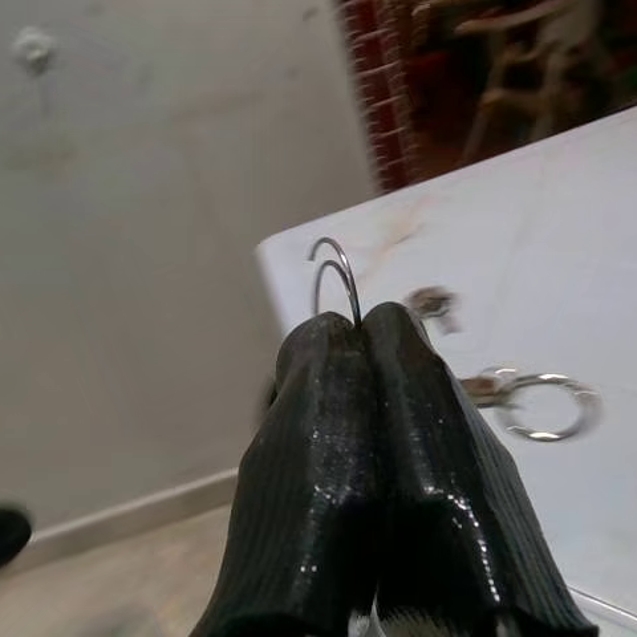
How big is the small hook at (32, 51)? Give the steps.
Actual span: about 6.6 cm
Opposite edges: (20, 64), (50, 34)
Span in the image = sqrt((50 - 20)^2 + (64 - 34)^2) = 42 px
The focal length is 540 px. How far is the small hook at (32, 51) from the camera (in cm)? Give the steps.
Depth = focal length * actual span / span in the image = 540 * 6.6 / 42 = 84.9 cm
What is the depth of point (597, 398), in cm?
24.8
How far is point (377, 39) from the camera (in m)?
0.847
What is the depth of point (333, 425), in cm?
6.3
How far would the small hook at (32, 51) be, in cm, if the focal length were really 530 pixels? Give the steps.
Depth = focal length * actual span / span in the image = 530 * 6.6 / 42 = 83.3 cm
